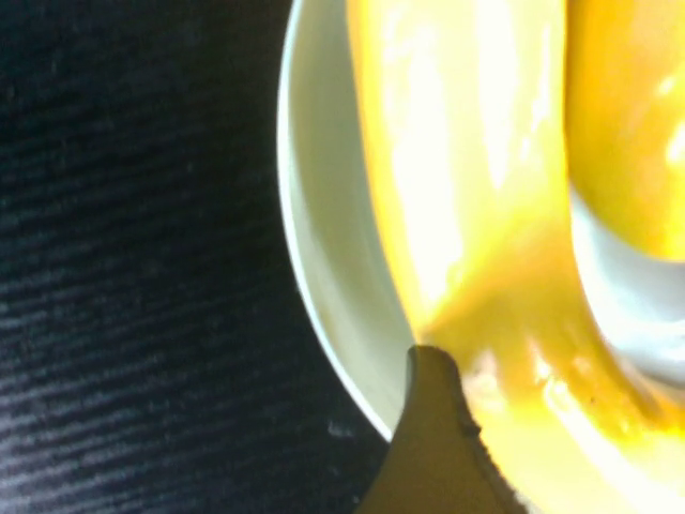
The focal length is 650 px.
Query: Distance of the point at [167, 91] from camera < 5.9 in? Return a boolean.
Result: true
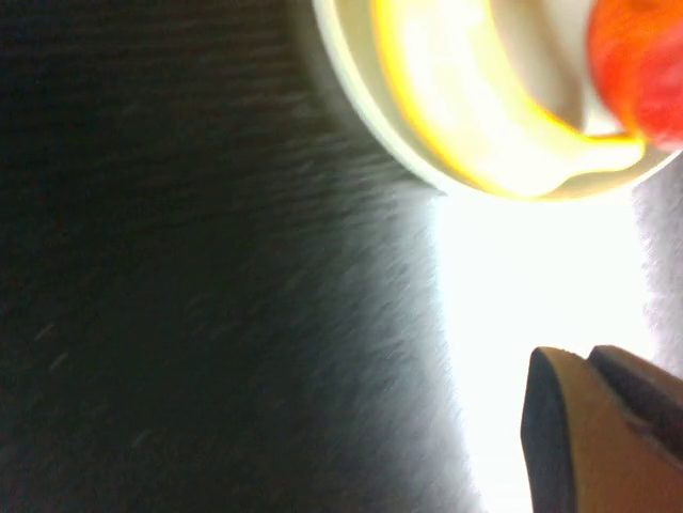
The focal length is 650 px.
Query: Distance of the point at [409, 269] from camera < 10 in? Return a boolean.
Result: true
